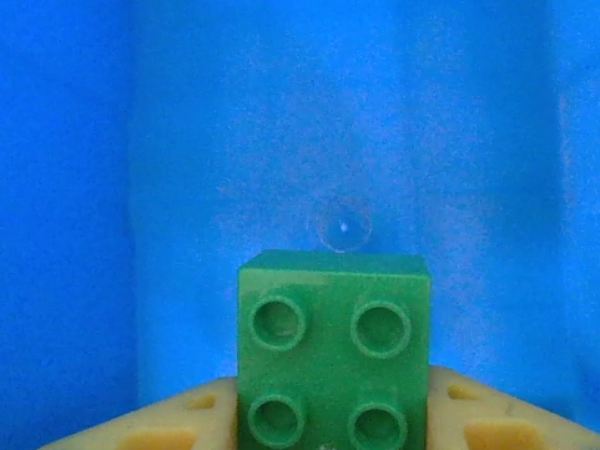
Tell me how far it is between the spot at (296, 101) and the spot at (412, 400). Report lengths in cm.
approximately 9.6 cm
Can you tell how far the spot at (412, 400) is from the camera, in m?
approximately 0.077 m
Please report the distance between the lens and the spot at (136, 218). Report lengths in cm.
approximately 14.8 cm
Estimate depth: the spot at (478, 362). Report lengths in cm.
approximately 13.6 cm
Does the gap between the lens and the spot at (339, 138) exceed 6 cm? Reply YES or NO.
YES
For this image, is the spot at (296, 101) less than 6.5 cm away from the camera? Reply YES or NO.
NO
